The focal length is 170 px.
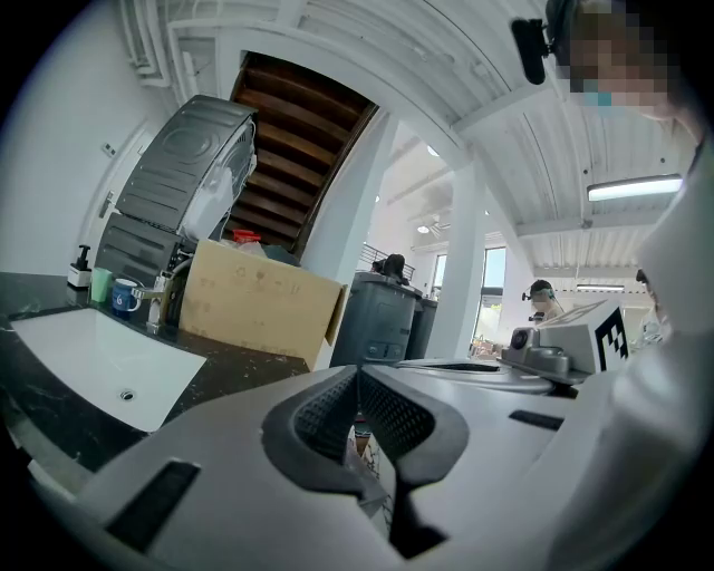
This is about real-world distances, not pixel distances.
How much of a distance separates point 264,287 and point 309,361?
1.067 feet

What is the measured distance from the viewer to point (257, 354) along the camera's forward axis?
0.464 m

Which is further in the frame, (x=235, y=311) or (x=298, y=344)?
(x=298, y=344)

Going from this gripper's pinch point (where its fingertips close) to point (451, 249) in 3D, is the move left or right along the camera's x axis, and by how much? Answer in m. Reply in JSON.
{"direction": "right", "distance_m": 0.752}

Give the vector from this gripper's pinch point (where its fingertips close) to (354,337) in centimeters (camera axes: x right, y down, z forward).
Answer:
(-2.8, 27.1, 91.0)

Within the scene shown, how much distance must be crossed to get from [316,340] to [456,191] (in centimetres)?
168.9

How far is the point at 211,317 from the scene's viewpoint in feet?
1.394

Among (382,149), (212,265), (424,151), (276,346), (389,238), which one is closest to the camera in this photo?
(212,265)

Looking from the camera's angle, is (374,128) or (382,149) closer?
(382,149)

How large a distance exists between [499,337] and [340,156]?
6.551 m

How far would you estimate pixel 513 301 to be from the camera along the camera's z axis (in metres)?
4.431

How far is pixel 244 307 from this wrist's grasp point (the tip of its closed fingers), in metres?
0.513

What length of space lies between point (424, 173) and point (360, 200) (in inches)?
207.74

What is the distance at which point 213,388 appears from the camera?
9.15 inches

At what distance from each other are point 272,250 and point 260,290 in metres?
0.946

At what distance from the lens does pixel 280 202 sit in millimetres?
1851

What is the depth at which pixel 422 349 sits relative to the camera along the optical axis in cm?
142.3

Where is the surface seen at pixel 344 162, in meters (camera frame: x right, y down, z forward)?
(-0.156, -1.448, 1.714)

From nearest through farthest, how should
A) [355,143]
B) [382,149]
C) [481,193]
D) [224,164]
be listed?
[224,164] < [382,149] < [481,193] < [355,143]

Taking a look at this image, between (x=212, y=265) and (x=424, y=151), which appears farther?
(x=424, y=151)

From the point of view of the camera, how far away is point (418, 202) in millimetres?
5478

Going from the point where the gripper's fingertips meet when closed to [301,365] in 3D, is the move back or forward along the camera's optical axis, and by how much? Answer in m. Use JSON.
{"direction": "forward", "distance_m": 0.390}

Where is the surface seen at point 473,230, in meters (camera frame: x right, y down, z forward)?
(0.882, -0.420, 1.099)

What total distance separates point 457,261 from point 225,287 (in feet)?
4.547

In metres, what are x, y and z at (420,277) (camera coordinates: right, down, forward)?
(2.312, -0.307, 5.997)

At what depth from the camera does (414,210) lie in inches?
222.66

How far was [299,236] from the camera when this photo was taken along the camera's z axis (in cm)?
216.7
